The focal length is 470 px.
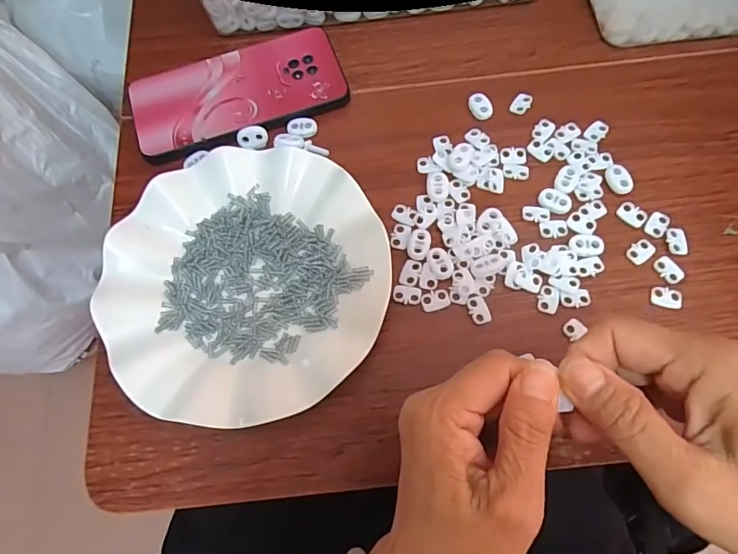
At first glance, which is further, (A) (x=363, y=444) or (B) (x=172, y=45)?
(B) (x=172, y=45)

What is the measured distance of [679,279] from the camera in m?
0.309

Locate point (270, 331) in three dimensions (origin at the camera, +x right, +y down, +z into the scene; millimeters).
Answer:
(-64, 35, 306)

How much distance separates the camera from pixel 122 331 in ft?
0.976

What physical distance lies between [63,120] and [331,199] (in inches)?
17.96

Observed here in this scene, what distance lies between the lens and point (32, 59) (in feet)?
1.862

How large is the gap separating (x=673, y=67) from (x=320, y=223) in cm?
30.7

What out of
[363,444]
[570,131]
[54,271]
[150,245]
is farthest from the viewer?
[54,271]

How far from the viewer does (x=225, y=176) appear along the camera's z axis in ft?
1.105

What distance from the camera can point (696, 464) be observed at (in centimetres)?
17.0

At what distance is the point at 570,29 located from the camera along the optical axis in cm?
38.4

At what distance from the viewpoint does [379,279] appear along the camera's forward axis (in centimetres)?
30.0

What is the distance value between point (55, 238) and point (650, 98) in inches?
25.29

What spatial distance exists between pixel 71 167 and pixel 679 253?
0.642 m

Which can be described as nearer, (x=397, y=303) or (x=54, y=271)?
(x=397, y=303)

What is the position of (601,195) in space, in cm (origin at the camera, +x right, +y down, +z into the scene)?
(16.4, -5.7, 33.2)

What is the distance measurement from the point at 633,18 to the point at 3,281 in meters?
0.716

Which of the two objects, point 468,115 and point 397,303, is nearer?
point 397,303

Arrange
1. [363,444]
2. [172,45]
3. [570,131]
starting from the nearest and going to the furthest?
[363,444]
[570,131]
[172,45]

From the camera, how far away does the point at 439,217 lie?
332 mm

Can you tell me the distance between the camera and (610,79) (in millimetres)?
367

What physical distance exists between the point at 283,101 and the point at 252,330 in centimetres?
18.1

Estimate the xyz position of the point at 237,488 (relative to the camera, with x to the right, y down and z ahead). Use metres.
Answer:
(-0.079, 0.127, 0.283)
